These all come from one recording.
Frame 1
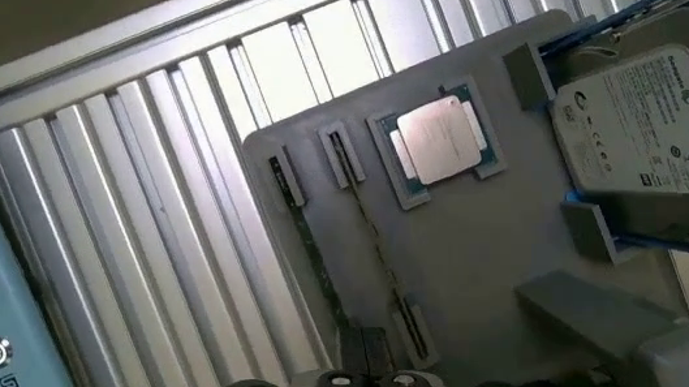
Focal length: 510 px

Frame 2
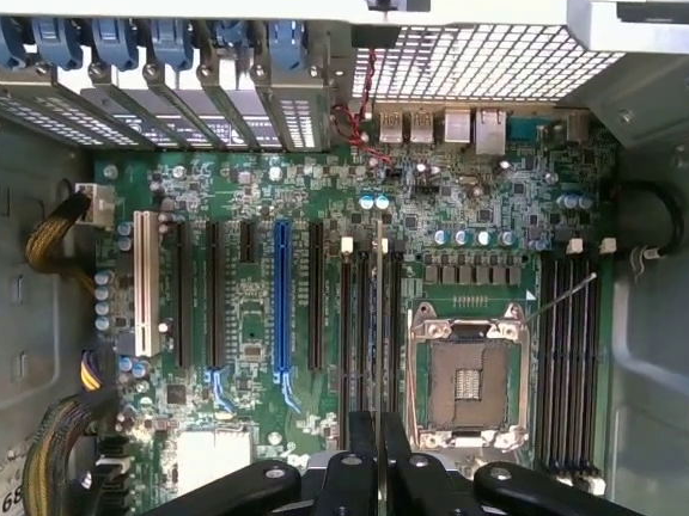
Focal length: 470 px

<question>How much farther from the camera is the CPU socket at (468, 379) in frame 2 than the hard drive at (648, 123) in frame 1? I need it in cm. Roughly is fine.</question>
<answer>8 centimeters</answer>
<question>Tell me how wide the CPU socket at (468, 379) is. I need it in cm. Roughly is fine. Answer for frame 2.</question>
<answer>~8 centimeters</answer>
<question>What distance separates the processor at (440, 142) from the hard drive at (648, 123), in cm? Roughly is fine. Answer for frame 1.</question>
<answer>~10 centimeters</answer>
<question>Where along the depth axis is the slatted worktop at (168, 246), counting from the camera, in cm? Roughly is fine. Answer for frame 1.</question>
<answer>~32 centimeters</answer>
